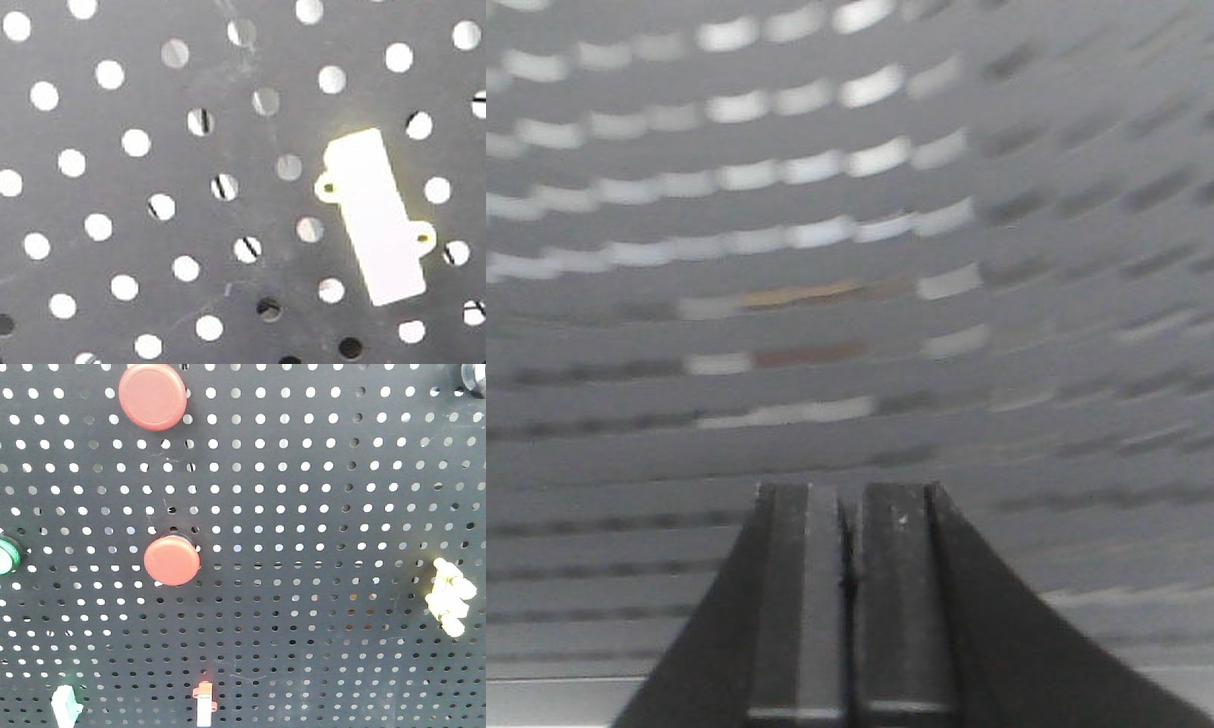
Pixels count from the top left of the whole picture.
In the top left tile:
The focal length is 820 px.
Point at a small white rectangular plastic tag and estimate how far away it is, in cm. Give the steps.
Location: (378, 222)
Opposite edges: (338, 139), (417, 295)
Size in the image = sqrt((417 - 338)^2 + (295 - 139)^2) = 175 px
Physical size: about 3.9 cm
Depth = focal length * physical size / size in the image = 820 * 3.9 / 175 = 18.3 cm
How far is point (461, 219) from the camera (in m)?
0.19
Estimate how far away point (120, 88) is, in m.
0.18
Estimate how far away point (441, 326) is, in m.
0.20
